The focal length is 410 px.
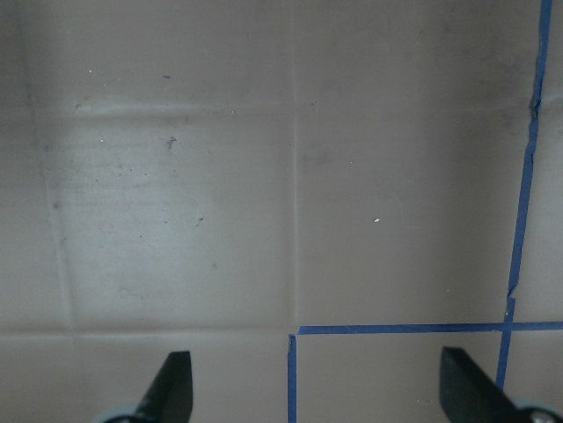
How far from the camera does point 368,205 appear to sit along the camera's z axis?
1.350ft

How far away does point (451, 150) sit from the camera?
399mm

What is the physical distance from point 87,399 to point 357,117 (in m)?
0.430

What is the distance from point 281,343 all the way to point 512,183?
11.41 inches

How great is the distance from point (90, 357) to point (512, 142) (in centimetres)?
49.6

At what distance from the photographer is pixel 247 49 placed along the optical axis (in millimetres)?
380

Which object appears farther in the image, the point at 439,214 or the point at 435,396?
the point at 435,396

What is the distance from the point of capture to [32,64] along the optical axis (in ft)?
1.260

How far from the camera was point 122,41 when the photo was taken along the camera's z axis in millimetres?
379

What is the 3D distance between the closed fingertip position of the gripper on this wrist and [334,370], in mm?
318

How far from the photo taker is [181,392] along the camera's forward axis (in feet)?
0.436

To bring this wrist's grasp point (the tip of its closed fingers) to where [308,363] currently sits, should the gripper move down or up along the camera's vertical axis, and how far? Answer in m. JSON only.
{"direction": "down", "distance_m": 0.108}

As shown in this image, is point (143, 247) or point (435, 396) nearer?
point (143, 247)

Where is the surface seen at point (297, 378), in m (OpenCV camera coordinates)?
(0.017, 0.185, 0.456)

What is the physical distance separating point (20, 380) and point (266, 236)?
326mm

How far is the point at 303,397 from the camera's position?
461 millimetres

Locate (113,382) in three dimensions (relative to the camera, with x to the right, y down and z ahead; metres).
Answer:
(-0.190, 0.191, 0.459)

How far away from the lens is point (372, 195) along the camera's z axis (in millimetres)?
409

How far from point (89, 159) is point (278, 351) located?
280mm

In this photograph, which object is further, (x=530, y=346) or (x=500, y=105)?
(x=530, y=346)

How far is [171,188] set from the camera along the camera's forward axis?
40.9cm

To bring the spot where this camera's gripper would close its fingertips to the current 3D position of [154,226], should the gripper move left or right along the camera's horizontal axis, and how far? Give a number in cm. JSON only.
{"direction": "left", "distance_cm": 14.3}

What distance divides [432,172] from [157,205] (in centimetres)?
27.7

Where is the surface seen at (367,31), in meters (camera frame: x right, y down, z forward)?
(0.078, -0.167, 0.376)

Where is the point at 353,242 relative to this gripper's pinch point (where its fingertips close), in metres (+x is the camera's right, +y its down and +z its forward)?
(0.060, -0.027, 0.260)
